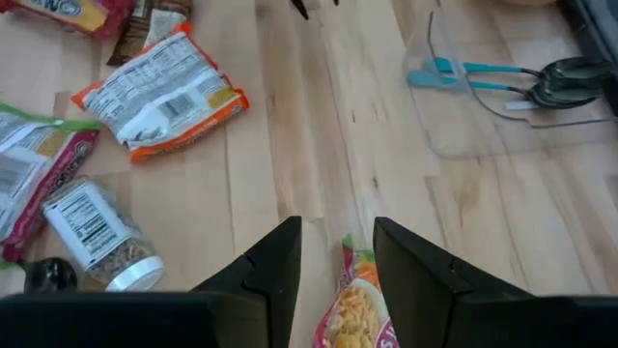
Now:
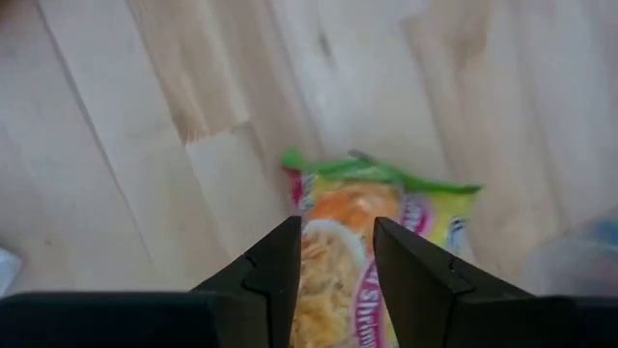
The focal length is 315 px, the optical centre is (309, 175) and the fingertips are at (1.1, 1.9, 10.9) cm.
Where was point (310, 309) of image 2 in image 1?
[344, 346]
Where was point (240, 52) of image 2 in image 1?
[325, 178]
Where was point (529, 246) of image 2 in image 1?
out of view
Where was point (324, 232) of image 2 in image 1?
[362, 288]
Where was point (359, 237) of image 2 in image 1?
[384, 298]
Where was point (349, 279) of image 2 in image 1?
[374, 329]
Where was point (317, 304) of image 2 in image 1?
[349, 343]
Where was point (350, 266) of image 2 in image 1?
[375, 319]
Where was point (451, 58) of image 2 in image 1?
[456, 205]
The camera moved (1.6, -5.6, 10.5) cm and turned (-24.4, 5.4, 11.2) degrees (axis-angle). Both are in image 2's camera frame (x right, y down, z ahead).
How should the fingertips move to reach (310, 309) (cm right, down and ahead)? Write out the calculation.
Match in image 1: (344, 346)
Lens distortion: small
Corrected for the turn = (344, 346) rotated by (24.4, -5.4, -11.2) degrees = (328, 192)
Disparity in y = 192 − 309 = -117 px
Pixels from centre = 192 − 175 = 17 px
Depth = (focal length × move down − pixels from centre × move ahead) / disparity = (315 × (-5.6) − 17 × 10.5) / (-117) = (-1764 − 178.5) / (-117) = -1942.5 / (-117) = 16.6 cm
Right of the camera = (x − centre x) × depth / focal length = (310 − 309) × 16.6 / 315 = 0.1 cm
Down from the camera = (y − centre y) × depth / focal length = (309 − 175) × 16.6 / 315 = 7.1 cm
From the fingertips = (right, down, depth) − fingertips = (0.1, 7.1, 16.6) − (1.1, 1.9, 10.9) = (-1.0, 5.2, 5.7) cm
Would closing now pinch that exact spot? no
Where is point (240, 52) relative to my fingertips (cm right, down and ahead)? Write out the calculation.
Match in image 1: (325, 178)
Lens distortion: small
Corrected for the turn = (325, 178) rotated by (24.4, -5.4, -11.2) degrees = (281, 36)
Disparity in x = 281 − 240 = 41 px
Pixels from centre = 281 − 309 = -28 px
Depth = (focal length × move right − pixels from centre × move ahead) / disparity = (315 × 1.6 − (-28) × 10.5) / 41 = (504 − (-294)) / 41 = 798 / 41 = 19.5 cm
Right of the camera = (x − centre x) × depth / focal length = (240 − 309) × 19.5 / 315 = -4.3 cm
Down from the camera = (y − centre y) × depth / focal length = (52 − 175) × 19.5 / 315 = -7.6 cm
From the fingertips = (right, down, depth) − fingertips = (-4.3, -7.6, 19.5) − (1.1, 1.9, 10.9) = (-5.4, -9.5, 8.6) cm
Would closing now pinch that exact spot? no
